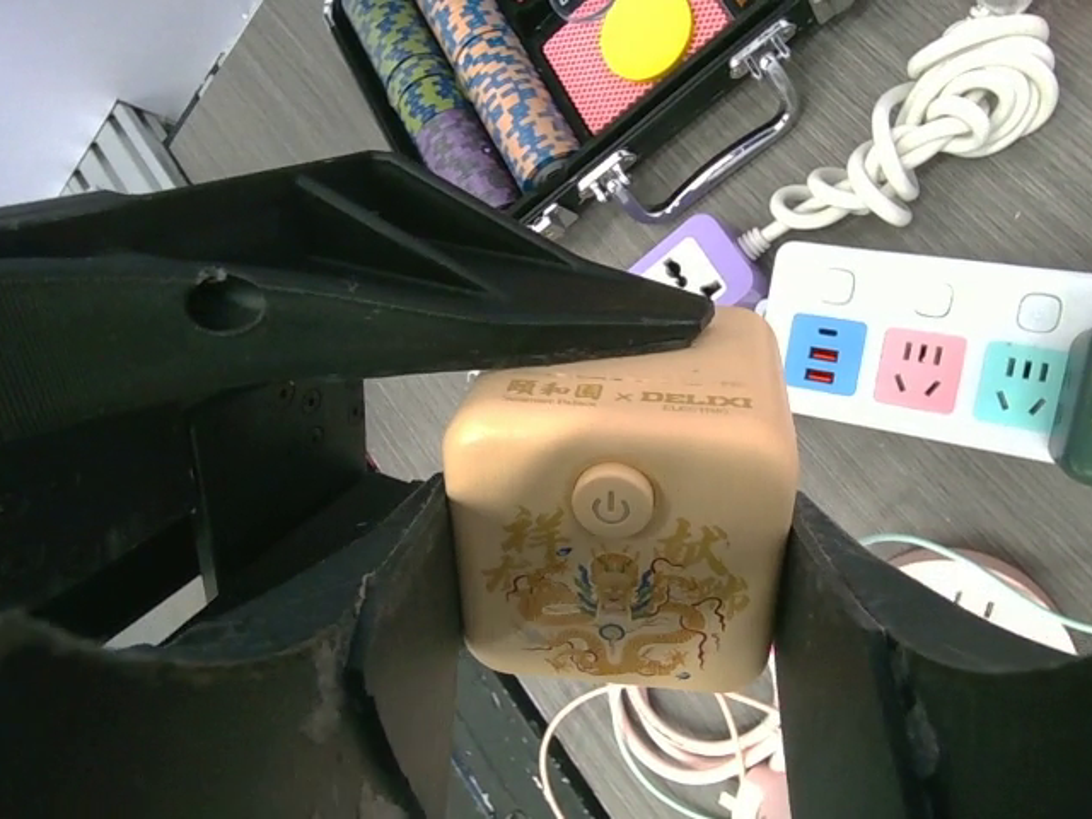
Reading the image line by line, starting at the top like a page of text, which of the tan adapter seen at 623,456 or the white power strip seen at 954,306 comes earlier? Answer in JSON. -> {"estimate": "the white power strip"}
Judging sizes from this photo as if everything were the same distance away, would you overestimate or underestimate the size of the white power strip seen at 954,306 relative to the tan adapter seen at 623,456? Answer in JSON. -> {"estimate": "underestimate"}
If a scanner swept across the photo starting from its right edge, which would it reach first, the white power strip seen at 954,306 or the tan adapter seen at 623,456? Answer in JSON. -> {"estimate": "the white power strip"}
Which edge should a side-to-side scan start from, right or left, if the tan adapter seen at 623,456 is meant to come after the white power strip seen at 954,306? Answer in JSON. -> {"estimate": "right"}
